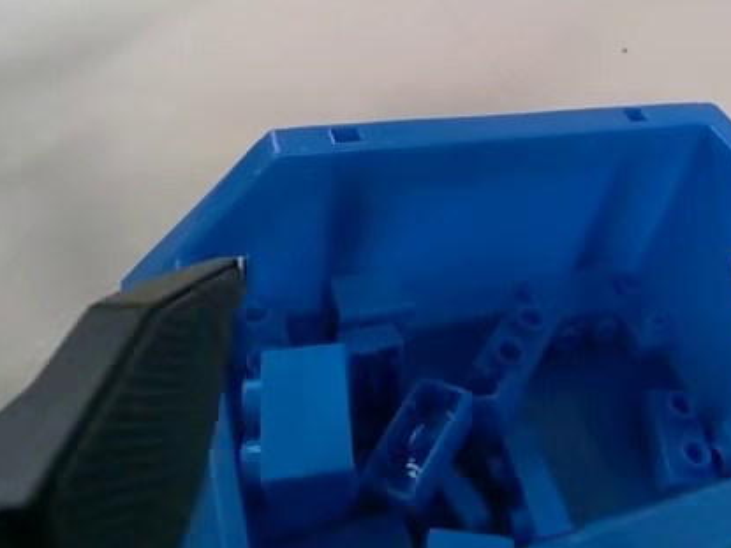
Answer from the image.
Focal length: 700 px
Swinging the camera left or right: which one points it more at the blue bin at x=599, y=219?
Right.

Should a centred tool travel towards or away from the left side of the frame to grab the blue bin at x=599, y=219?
Away from.

